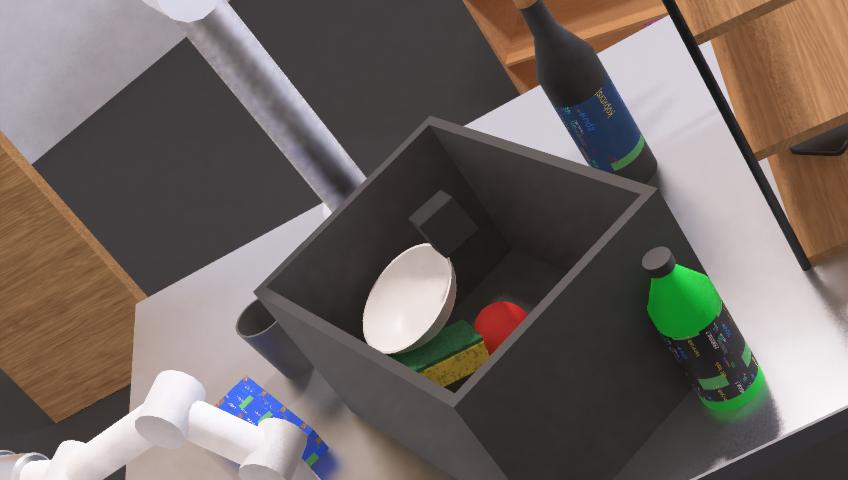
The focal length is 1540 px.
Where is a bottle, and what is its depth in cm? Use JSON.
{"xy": [701, 333], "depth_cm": 149.5}
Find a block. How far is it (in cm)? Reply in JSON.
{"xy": [443, 223], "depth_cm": 169.9}
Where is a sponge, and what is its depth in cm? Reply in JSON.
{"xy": [448, 354], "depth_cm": 170.8}
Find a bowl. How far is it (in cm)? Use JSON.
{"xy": [410, 301], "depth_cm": 180.0}
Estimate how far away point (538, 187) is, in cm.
170.6
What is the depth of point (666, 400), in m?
1.591
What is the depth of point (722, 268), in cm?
171.6
